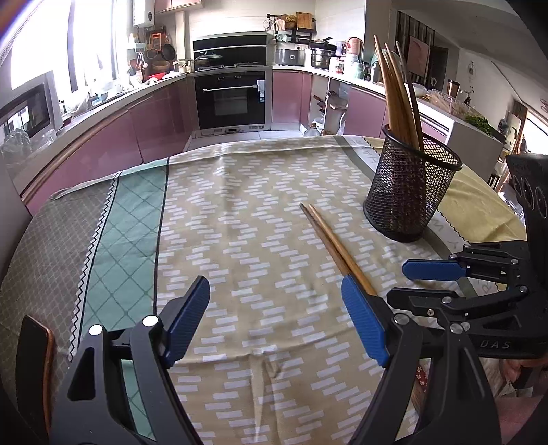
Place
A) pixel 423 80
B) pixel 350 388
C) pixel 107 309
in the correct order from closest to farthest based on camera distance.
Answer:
pixel 350 388, pixel 107 309, pixel 423 80

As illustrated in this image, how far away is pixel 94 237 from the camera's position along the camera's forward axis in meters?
0.18

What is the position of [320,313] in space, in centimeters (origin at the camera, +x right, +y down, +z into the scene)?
(3.3, 6.7, 14.1)

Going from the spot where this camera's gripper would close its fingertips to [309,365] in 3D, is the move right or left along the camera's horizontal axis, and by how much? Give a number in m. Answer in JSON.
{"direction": "right", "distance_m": 0.022}

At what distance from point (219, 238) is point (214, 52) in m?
2.62

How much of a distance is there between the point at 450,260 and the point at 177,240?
0.801ft

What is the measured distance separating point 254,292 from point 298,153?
0.22m

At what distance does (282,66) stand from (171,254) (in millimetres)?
2298

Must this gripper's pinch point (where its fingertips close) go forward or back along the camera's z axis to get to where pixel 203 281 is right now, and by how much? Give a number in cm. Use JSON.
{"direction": "back", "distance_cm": 2.4}

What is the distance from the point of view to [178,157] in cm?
27.2

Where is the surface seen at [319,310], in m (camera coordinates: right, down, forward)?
(0.032, 0.065, 0.143)

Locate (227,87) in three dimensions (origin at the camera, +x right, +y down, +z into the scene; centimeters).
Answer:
(-49.3, -139.2, 183.3)

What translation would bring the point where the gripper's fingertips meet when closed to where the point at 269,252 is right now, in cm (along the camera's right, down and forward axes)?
(-0.4, -0.9, 5.1)

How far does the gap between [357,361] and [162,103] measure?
1.64m

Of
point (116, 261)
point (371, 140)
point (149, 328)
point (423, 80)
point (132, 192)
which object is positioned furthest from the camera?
point (423, 80)

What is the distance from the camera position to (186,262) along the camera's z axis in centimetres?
16.9

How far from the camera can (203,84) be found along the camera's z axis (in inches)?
68.87

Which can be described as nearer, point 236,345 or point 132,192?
point 236,345

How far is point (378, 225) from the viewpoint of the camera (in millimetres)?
201

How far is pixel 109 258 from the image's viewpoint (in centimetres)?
16.2

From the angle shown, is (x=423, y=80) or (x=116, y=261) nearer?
(x=116, y=261)

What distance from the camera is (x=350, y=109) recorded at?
1.19 meters

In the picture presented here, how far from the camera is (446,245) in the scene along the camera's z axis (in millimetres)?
184

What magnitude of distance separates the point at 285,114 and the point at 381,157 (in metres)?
2.32

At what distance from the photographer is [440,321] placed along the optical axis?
86mm

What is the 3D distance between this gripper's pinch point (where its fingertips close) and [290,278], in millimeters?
36

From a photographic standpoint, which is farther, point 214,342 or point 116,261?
point 116,261
